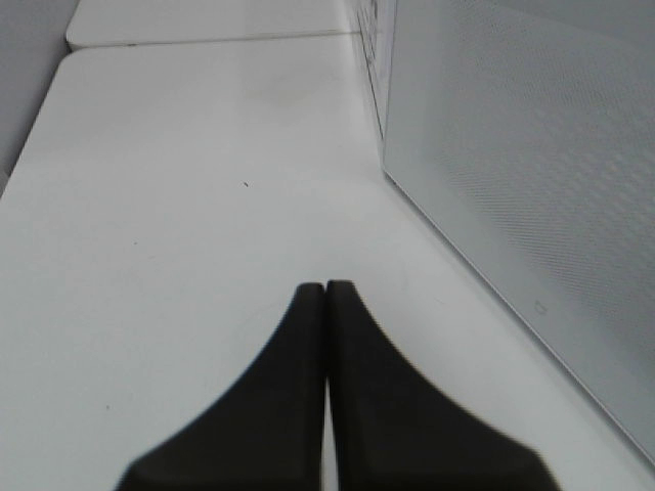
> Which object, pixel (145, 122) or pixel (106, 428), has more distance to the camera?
pixel (145, 122)
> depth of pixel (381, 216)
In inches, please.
17.3
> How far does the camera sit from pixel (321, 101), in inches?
21.4
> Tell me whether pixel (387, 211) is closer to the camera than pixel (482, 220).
No.
